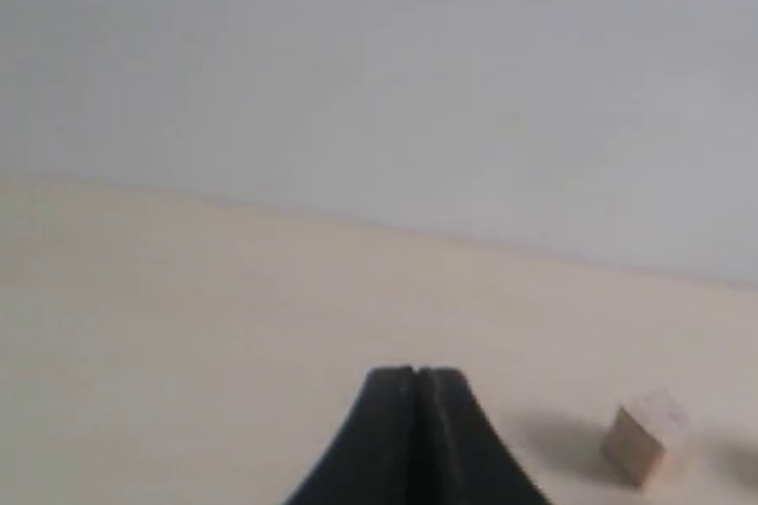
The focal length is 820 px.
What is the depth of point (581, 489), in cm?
48.7
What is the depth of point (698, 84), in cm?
63.8
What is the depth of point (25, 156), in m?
0.652
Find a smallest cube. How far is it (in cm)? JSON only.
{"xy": [649, 438], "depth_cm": 49.5}
